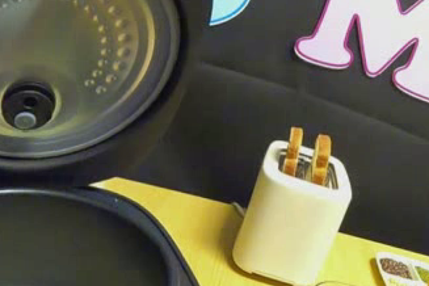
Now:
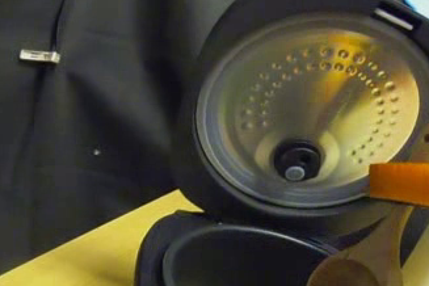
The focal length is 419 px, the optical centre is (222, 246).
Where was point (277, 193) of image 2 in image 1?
[19, 145]
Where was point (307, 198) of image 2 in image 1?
[57, 144]
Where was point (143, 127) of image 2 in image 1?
out of view
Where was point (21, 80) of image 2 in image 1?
out of view
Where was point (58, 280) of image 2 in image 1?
out of view
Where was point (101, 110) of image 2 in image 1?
out of view
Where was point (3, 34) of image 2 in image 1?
out of view
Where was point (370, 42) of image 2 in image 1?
out of view
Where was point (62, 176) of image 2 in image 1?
out of view
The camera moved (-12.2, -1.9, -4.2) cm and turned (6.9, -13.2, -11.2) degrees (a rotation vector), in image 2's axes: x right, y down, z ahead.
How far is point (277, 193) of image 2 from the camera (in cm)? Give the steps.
Same point in image 1: (19, 145)
Lens distortion: too large to triangulate
Estimated depth ≈ 37.2 cm
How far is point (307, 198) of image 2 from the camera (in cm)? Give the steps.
Same point in image 1: (57, 144)
Lens distortion: too large to triangulate
Estimated depth ≈ 37.6 cm
